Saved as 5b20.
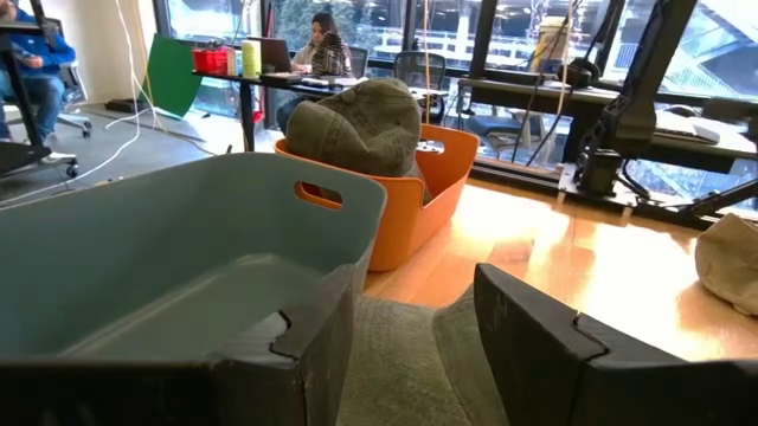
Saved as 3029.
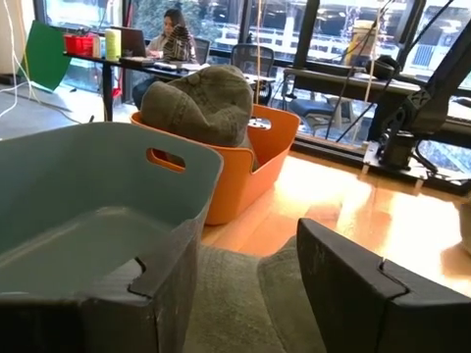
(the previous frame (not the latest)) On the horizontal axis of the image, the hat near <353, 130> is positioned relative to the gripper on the left.
